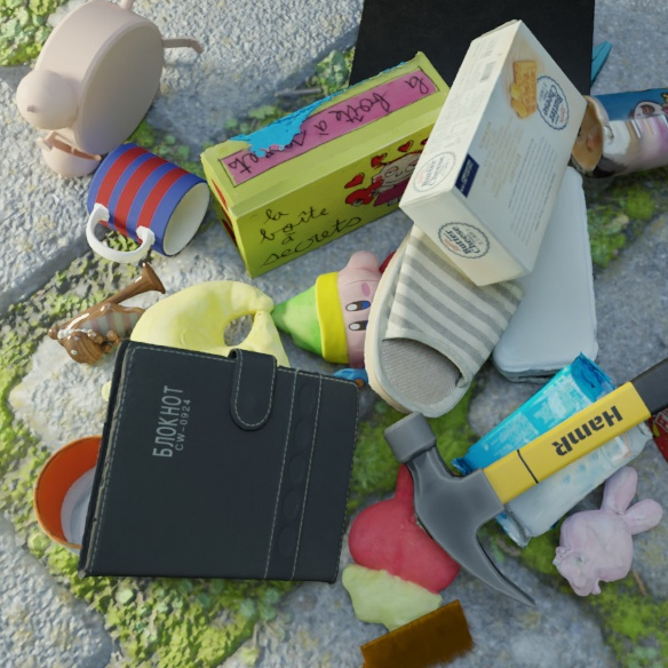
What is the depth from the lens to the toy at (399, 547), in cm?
82.6
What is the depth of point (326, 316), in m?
0.85
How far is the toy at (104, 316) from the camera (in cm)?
88.4
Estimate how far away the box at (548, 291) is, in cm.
94.0
